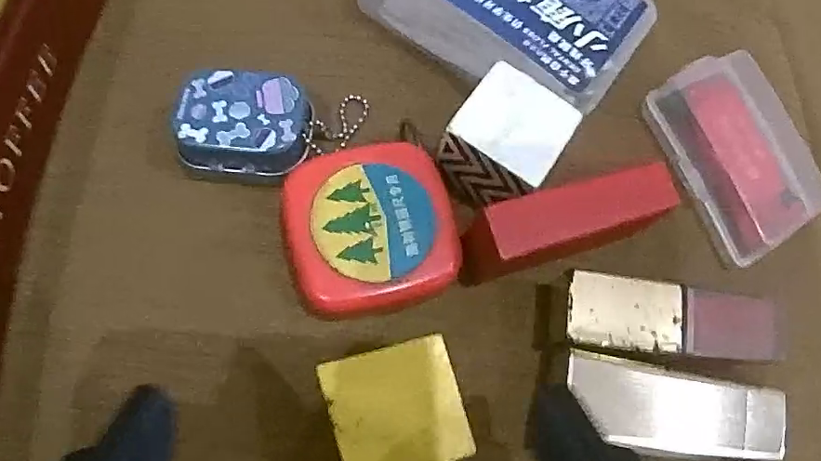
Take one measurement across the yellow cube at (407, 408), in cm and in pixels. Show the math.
Real span ≈ 3.2 cm
Edge pixels: (333, 430), (460, 393)
Span in the image = √((460 − 333)² + (430 − 393)²) = 132 px
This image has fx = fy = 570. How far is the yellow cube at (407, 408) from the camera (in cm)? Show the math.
Depth = focal length × real span / span in the image = 570 × 3.2 / 132 = 13.8 cm
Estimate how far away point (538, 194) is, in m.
0.151
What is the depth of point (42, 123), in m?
0.175
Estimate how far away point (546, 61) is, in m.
0.162
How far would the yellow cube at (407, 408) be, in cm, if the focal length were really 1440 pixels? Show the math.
Depth = focal length × real span / span in the image = 1440 × 3.2 / 132 = 34.9 cm
